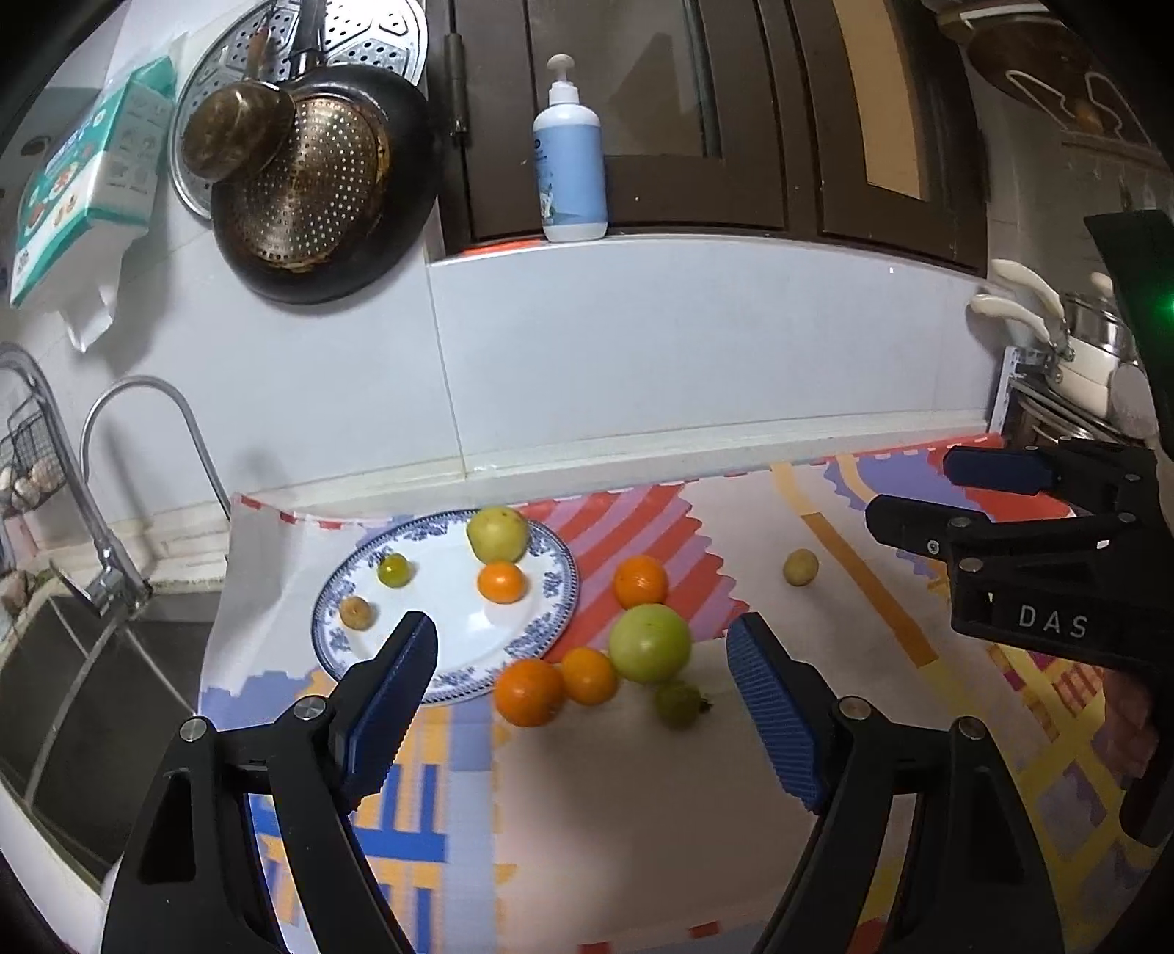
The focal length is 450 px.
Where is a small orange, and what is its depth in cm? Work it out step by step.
Position in the image: (501, 583)
Edge pixels: (476, 582), (527, 582)
Span in the image = 527 - 476 = 51 px
Physical span: about 3.7 cm
Distance = focal length * physical span / span in the image = 450 * 3.7 / 51 = 32.6 cm
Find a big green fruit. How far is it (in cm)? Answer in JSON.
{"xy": [651, 644], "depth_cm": 23.9}
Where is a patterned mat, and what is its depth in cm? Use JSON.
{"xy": [661, 806], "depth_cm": 18.9}
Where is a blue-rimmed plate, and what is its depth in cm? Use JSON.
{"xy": [543, 624], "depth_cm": 29.8}
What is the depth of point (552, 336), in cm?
37.6
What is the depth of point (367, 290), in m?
0.331
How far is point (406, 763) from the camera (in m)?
0.218
